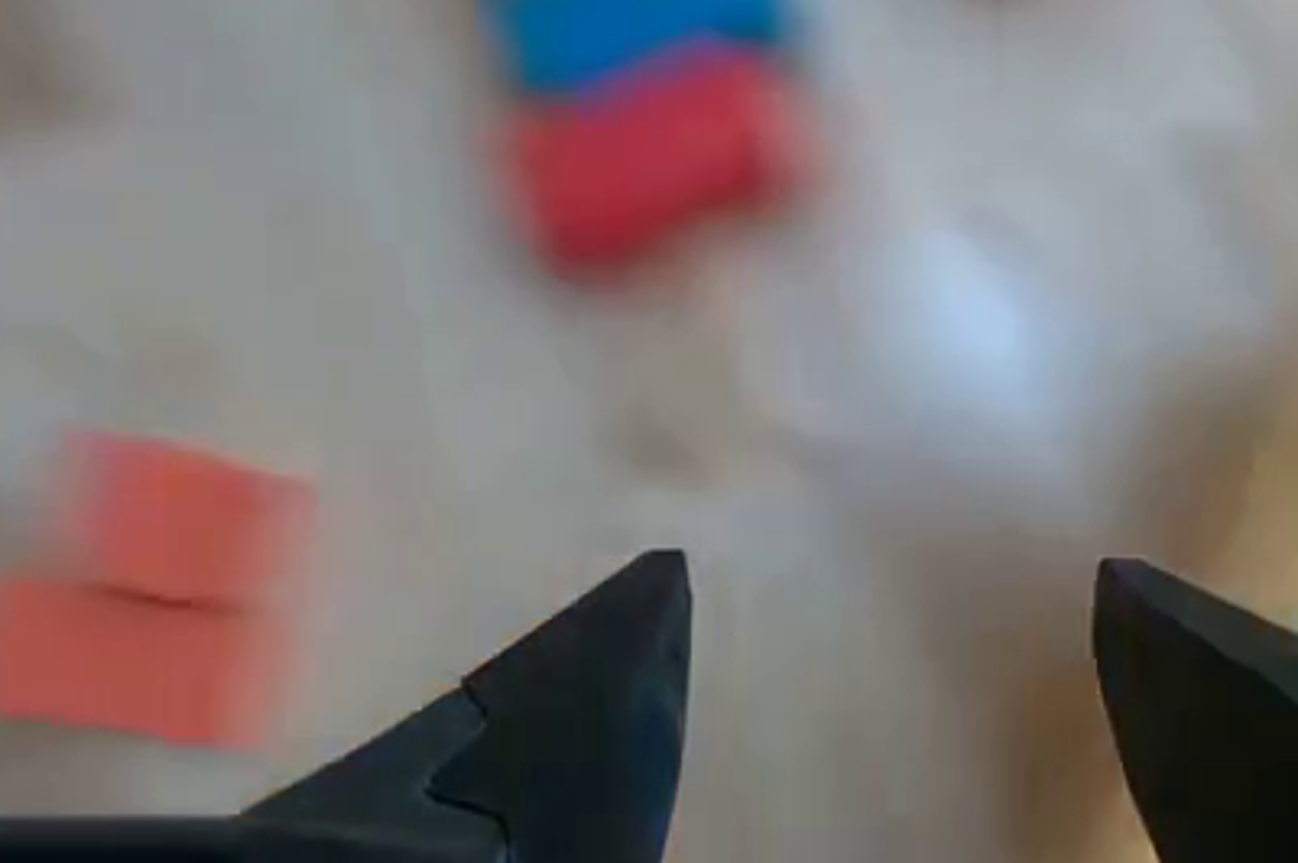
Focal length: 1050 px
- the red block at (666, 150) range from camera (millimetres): 224
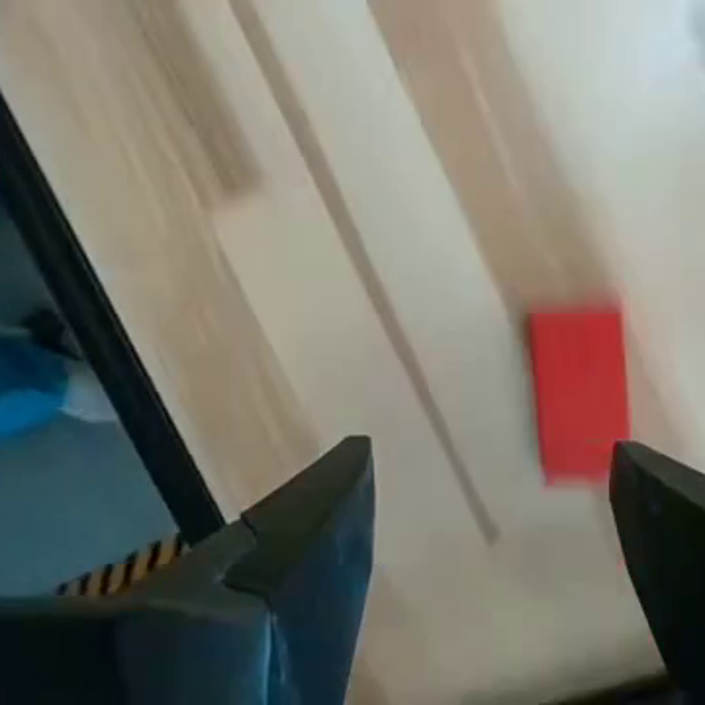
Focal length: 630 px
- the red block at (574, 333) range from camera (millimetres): 218
